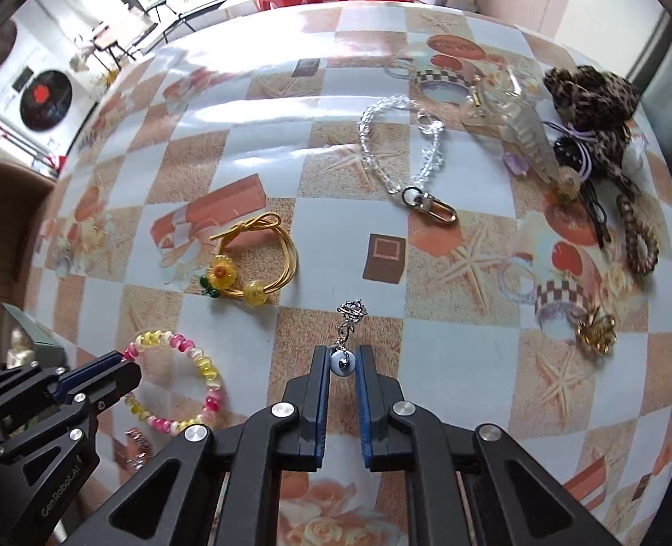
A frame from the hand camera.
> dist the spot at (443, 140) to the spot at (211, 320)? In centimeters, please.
17.8 cm
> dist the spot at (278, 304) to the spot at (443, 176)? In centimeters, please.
11.9 cm
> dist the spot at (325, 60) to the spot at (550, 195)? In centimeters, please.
19.8 cm
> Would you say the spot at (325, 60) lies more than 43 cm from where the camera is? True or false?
False
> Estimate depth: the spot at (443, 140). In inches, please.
6.2 in
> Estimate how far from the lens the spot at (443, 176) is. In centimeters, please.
15.1 cm
